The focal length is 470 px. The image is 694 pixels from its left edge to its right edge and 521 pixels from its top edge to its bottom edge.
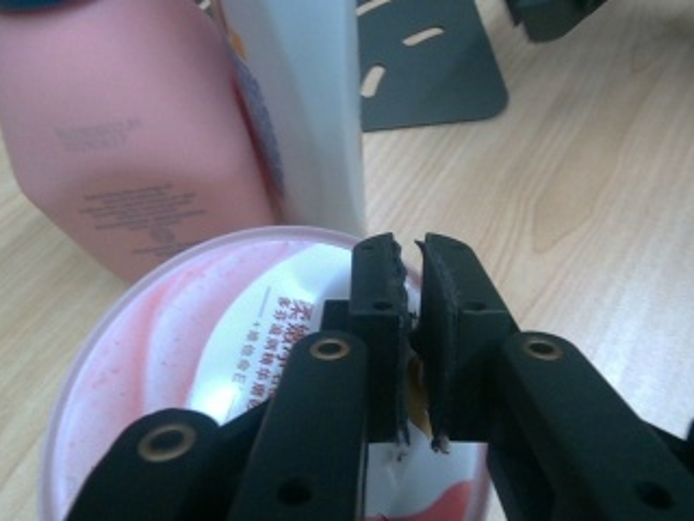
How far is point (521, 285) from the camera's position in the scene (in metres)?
0.187

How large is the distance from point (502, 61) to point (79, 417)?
0.817ft

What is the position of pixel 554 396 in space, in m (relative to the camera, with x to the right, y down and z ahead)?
(0.027, 0.018, 0.060)

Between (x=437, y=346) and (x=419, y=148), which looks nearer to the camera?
(x=437, y=346)

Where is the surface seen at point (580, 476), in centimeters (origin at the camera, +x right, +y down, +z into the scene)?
(2.5, 2.3, 4.8)

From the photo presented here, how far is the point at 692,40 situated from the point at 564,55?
7.2 centimetres

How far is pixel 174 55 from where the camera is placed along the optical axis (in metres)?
0.131

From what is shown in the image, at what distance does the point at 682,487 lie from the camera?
0.046 meters

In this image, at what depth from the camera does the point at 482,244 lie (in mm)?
198

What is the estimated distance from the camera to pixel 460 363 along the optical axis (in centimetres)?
7.7

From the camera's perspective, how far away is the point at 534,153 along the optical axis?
21.9cm

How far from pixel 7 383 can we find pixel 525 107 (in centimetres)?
25.7

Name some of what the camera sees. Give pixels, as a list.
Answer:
- pink cream jar (187, 335)

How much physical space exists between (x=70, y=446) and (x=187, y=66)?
100 millimetres

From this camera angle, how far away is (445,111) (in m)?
0.233

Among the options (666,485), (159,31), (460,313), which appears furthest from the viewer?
(159,31)

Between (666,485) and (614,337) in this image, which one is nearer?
(666,485)

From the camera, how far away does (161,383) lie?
9.8cm
